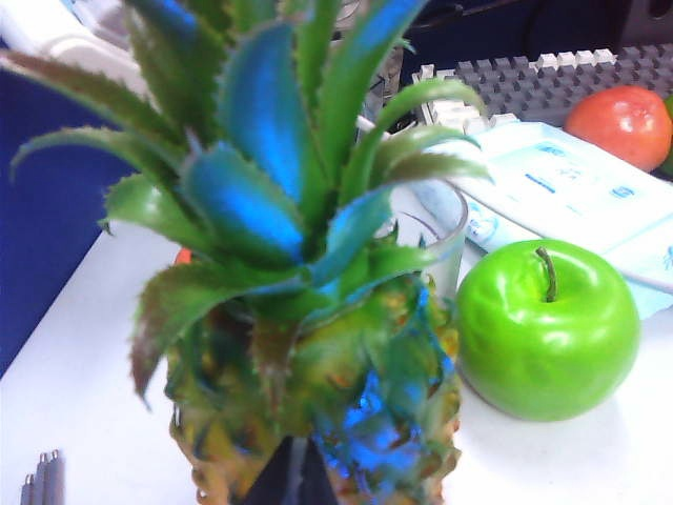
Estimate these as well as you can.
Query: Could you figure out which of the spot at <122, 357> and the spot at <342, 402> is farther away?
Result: the spot at <122, 357>
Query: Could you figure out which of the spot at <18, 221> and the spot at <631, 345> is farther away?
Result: the spot at <18, 221>
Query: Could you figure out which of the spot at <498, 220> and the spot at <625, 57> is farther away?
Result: the spot at <625, 57>
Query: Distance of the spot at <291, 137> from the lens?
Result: 9.4 cm
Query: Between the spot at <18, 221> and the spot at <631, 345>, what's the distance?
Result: 34.0 cm
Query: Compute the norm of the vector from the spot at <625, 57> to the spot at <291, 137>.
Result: 53.1 cm
